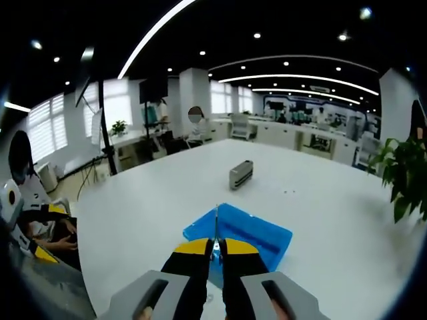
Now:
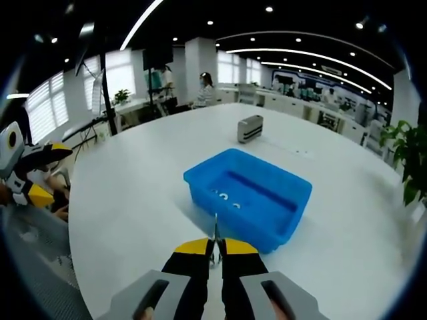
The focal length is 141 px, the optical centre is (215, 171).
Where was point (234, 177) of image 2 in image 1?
[226, 226]
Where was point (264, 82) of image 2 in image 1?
[256, 109]
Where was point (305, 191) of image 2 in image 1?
[286, 238]
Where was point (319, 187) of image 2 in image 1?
[305, 226]
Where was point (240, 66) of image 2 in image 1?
[232, 95]
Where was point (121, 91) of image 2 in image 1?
[118, 122]
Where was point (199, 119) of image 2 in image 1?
[194, 161]
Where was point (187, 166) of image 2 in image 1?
[185, 216]
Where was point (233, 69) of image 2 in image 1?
[226, 99]
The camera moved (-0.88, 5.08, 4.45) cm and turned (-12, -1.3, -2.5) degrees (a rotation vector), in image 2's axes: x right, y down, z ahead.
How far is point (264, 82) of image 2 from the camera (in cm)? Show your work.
Same point in image 1: (256, 109)
Lens distortion: too large to triangulate
Depth by eye ≈ 527.6 cm
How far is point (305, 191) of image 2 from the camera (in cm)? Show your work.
Same point in image 1: (286, 238)
Lens distortion: too large to triangulate
Depth by eye ≈ 18.8 cm
